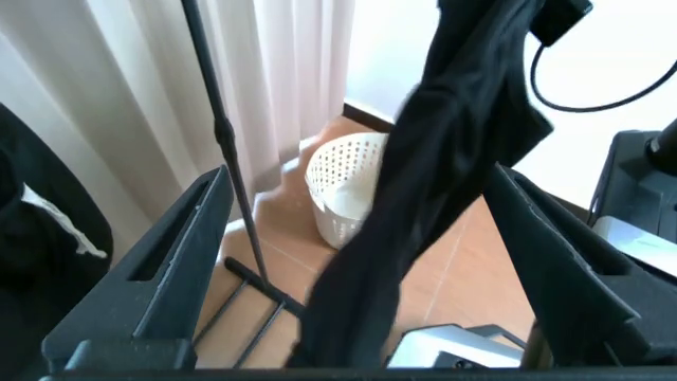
Of pixel (42, 321) and pixel (391, 54), the one nearer the lens is pixel (42, 321).
Of pixel (579, 82) and pixel (58, 101), the one nearer the lens is pixel (58, 101).
Of pixel (163, 35) and pixel (592, 24), the one nearer the lens is pixel (163, 35).
The distance from pixel (579, 82) to pixel (268, 363) is 1420 mm.
Pixel (268, 363) is at a depth of 1122 mm.
In the real scene, pixel (42, 321) and pixel (592, 24) are separated by 1455 mm, point to point.
